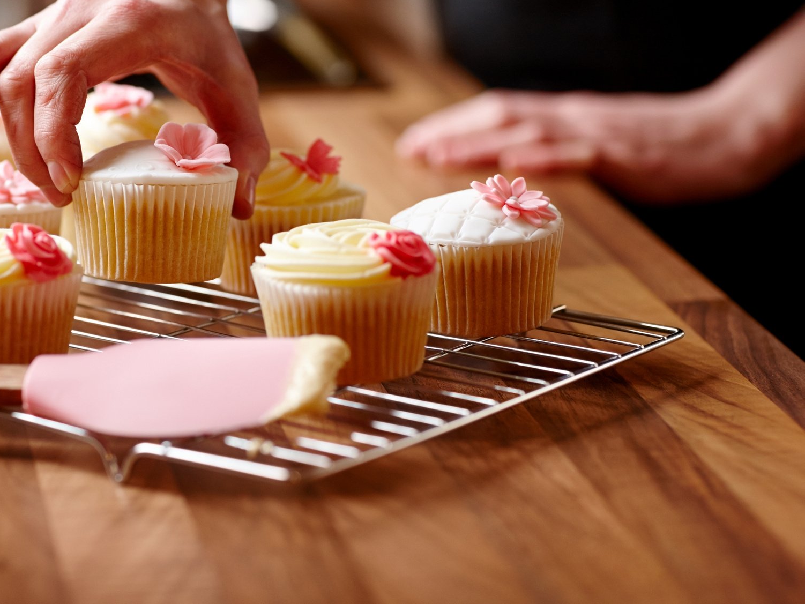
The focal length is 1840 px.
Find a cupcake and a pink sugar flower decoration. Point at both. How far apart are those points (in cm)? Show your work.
Cupcake: pixel (351, 293), depth ≈ 69.9 cm
Pink sugar flower decoration: pixel (516, 200), depth ≈ 75.9 cm
Difference in the image plane ≈ 8.1 cm
Depth difference = 75.9 - 69.9 = 6.0 cm
Distance = √(difference in the image plane² + depth difference²) = √(8.1² + 6.0²) = 10.1 cm
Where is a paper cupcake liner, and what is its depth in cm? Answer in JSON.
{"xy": [356, 321], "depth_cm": 69.4}
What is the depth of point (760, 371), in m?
0.73
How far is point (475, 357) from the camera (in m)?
0.74
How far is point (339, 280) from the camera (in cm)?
70.1
